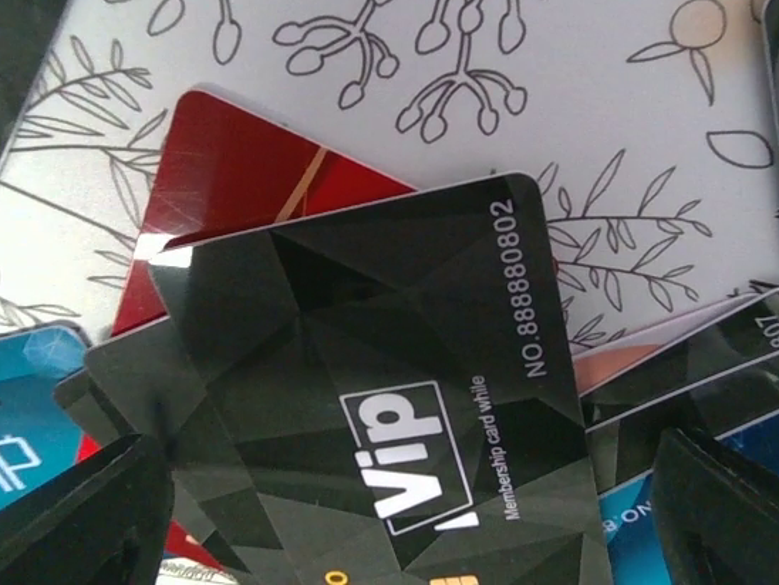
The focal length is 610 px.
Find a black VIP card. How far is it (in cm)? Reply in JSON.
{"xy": [366, 318], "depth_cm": 8.5}
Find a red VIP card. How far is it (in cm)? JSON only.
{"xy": [245, 178], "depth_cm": 8.0}
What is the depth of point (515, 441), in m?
0.092
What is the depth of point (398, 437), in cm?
9.3
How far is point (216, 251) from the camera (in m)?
0.083
